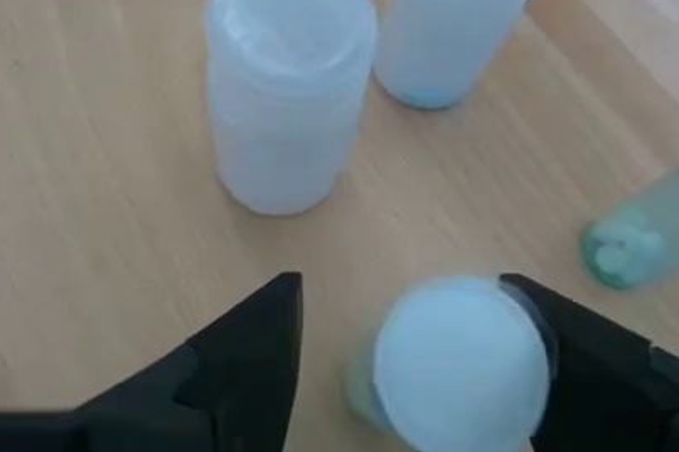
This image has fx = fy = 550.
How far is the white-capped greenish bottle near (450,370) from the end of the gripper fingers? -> My estimate: 3.1 centimetres.
